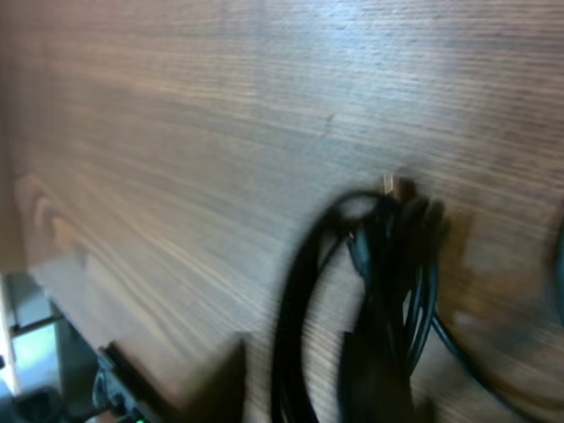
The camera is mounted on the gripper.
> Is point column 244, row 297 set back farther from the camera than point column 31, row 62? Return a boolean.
false
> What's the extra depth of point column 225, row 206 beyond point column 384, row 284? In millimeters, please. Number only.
150
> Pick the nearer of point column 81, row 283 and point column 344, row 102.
point column 344, row 102
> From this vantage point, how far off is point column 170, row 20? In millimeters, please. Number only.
309
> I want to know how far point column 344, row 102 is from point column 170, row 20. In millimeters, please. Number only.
183
